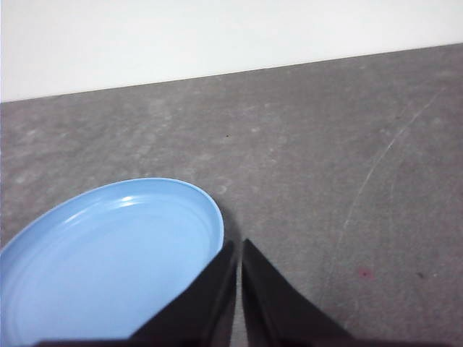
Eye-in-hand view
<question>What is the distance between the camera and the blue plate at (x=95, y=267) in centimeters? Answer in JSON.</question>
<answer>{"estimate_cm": 29.0}</answer>
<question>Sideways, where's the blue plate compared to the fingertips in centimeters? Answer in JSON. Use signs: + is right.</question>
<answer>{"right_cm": -12.6}</answer>
